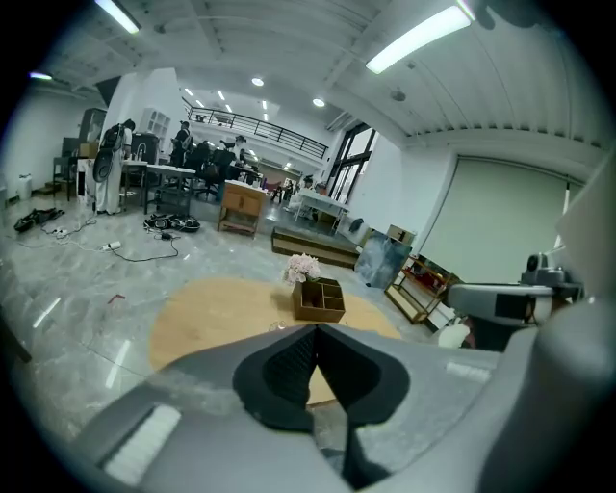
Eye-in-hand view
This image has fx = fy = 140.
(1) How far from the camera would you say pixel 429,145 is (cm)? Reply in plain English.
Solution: Looks like 171 centimetres.
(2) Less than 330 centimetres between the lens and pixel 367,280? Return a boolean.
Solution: True
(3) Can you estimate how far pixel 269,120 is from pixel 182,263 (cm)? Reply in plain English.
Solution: They're about 671 centimetres apart.
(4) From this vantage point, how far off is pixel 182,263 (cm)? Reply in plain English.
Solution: 109 centimetres, roughly.
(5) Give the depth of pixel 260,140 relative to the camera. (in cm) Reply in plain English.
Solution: Roughly 507 centimetres from the viewpoint.
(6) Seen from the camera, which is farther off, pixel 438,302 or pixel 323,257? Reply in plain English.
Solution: Pixel 323,257 is deeper.
